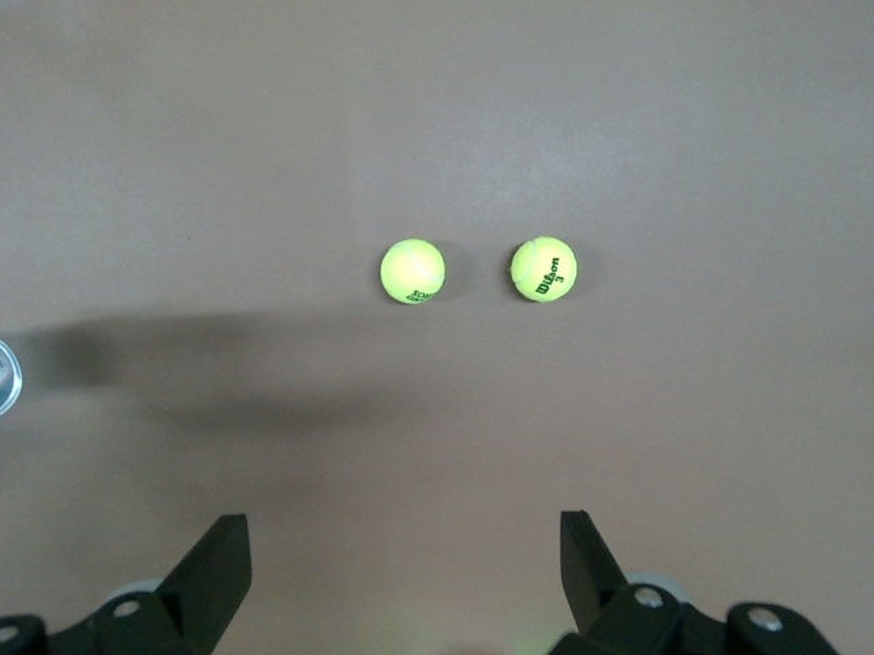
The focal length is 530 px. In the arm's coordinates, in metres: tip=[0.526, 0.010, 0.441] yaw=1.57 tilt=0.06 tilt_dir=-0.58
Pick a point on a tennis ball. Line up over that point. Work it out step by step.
Tennis ball: at (414, 269)
Going straight down, the gripper lands at: (439, 317)
Gap right in the image ≈ -0.023 m
Gap up in the image ≈ 0.058 m
Image right, in the arm's axes = (cos(yaw), sin(yaw)) = (cos(1.57), sin(1.57)) = (0.001, 1.000)
Image up, in the arm's axes = (-sin(yaw), cos(yaw)) = (-1.000, 0.001)
Move = gap right × image right + gap up × image up = -0.023 × (0.001, 1.000) + 0.058 × (-1.000, 0.001) = (-0.058, -0.023) m
Goal = tip + move = (0.526, 0.010) + (-0.058, -0.023) = (0.468, -0.013) m
Distance to move = √((-0.058)² + (-0.023)²) = 0.062 m
Lined up before moving (within 0.02 m)? 0.062 ≥ 0.02, so no
